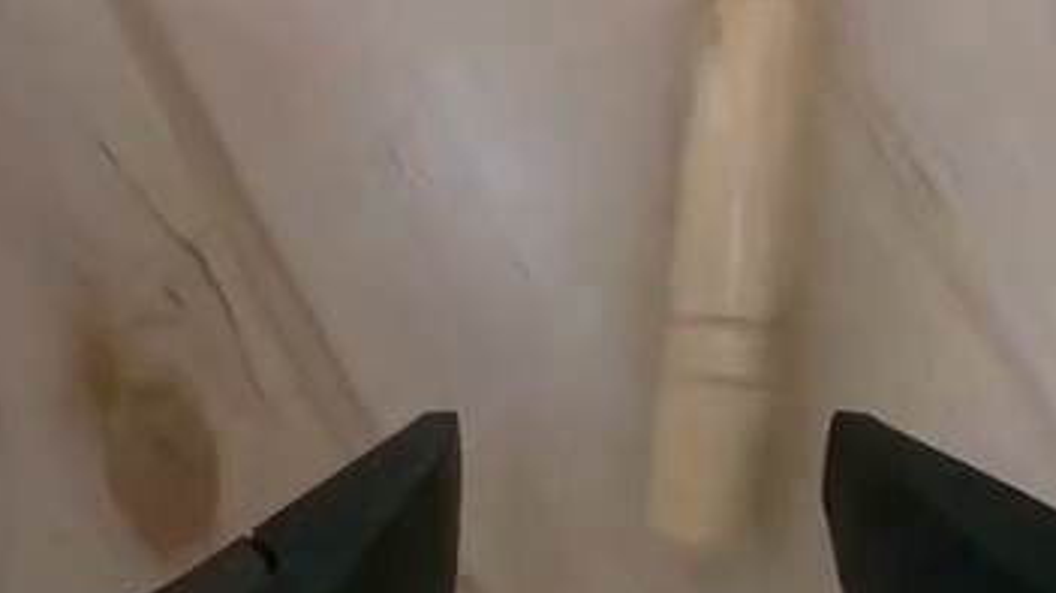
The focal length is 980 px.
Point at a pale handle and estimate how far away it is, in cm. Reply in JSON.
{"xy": [729, 179], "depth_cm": 13.7}
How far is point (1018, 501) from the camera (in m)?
0.082
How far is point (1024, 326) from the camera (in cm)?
13.2
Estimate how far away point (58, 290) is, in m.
0.145
